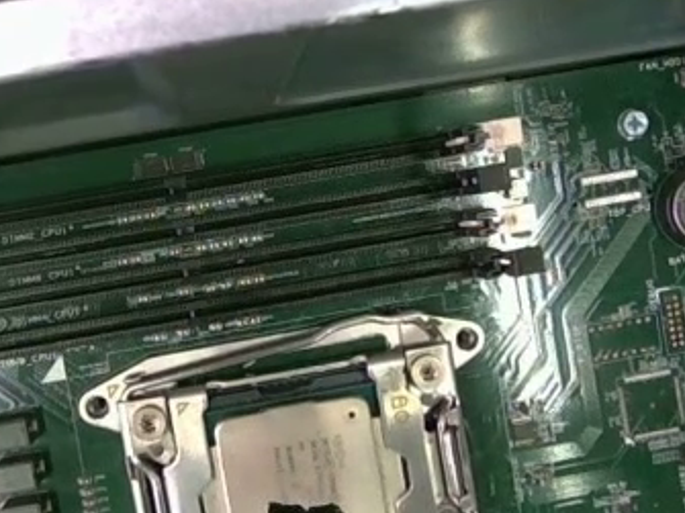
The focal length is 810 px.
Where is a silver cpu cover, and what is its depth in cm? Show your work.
Location: (375, 446)
Endpoints: (138, 506), (466, 451)
Size in pixels = sqrt((466 - 138)**2 + (506 - 451)**2) = 333 px
Real size ~ 8.2 cm
Distance from the camera = focal length * real size / size in pixels = 810 * 8.2 / 333 = 19.9 cm
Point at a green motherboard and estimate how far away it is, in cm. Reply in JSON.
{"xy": [608, 217], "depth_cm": 20.7}
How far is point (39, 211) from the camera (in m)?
0.199
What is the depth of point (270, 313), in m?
0.202
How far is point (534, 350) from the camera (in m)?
0.206
